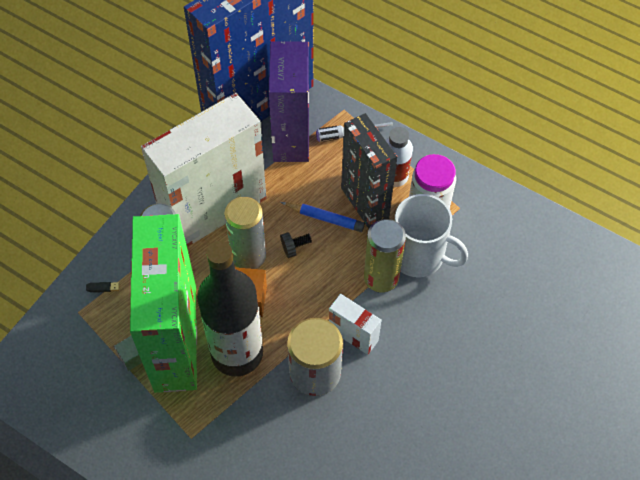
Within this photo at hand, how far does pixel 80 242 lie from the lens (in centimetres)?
222.1

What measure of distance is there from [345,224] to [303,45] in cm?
27.8

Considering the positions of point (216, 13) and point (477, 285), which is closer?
point (216, 13)

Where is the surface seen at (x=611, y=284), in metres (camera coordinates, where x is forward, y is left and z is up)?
(1.473, -0.439, -0.067)

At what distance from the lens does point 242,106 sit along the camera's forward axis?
1375 millimetres

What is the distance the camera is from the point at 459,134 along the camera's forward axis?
7.786ft

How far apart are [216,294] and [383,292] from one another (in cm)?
33.4

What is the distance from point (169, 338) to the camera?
122.5 centimetres

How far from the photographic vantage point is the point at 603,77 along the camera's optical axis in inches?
96.89

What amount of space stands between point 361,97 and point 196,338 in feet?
3.783

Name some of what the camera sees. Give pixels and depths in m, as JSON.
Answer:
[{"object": "bottle", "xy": [230, 314], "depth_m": 1.228}, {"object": "box", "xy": [207, 165], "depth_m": 1.364}]

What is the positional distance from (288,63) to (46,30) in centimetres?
129.8

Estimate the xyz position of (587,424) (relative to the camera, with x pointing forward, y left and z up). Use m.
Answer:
(1.366, -0.373, -0.257)

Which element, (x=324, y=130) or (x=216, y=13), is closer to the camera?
(x=216, y=13)

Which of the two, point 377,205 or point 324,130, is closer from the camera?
point 377,205

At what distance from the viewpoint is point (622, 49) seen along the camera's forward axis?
8.222ft

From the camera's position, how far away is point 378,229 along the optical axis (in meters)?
1.362

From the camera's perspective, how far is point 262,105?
1585mm
